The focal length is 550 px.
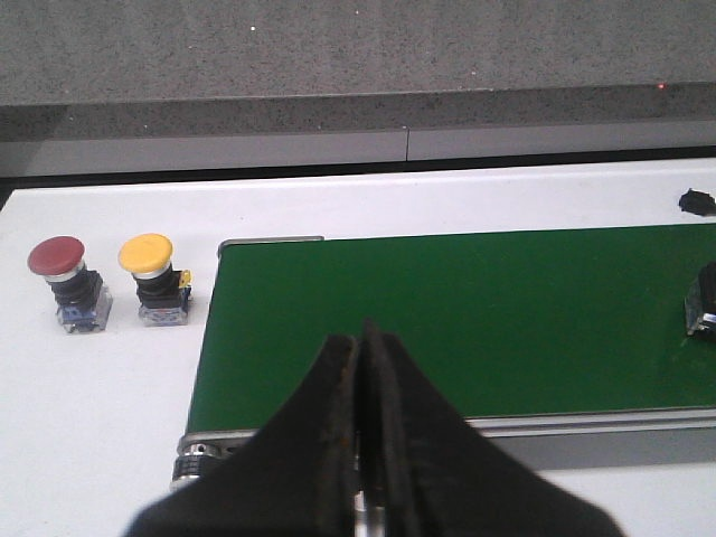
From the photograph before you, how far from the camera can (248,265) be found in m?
0.400

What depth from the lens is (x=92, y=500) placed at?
35.0cm

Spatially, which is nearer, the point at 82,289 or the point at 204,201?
the point at 82,289

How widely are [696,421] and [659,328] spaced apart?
59 mm

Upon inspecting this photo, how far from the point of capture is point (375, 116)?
1.761ft

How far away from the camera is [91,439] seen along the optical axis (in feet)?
1.242

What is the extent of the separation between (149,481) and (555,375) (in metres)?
0.264

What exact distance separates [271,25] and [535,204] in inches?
13.92

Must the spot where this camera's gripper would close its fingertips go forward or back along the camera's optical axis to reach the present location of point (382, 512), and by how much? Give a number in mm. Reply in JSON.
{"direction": "back", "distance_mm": 37}

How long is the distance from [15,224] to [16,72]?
155mm

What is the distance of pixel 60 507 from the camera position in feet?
1.140

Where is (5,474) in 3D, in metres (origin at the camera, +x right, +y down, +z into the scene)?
(-0.231, 0.149, 0.362)

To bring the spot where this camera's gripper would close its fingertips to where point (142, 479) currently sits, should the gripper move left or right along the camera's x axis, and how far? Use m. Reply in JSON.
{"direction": "left", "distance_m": 0.139}

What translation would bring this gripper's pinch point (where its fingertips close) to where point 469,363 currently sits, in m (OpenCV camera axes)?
(0.068, 0.039, 0.223)

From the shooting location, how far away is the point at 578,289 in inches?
14.88

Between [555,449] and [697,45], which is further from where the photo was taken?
[697,45]

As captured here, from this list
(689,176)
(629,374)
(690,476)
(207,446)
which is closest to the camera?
(207,446)

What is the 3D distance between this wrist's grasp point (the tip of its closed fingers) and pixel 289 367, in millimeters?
231

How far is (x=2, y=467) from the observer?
1.200ft

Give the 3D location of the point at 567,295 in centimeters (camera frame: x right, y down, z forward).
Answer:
(14.1, 3.4, 37.4)

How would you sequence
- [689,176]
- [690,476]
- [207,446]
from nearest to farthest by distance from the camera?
[207,446], [690,476], [689,176]

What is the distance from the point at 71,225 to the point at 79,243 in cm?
14.7

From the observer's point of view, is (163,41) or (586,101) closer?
(586,101)

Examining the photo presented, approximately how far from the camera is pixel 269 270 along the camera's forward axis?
0.396 metres

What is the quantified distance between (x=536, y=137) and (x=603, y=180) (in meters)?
0.082

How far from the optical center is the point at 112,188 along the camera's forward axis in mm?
575

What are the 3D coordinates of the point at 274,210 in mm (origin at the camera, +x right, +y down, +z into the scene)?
(-84, -35, 546)
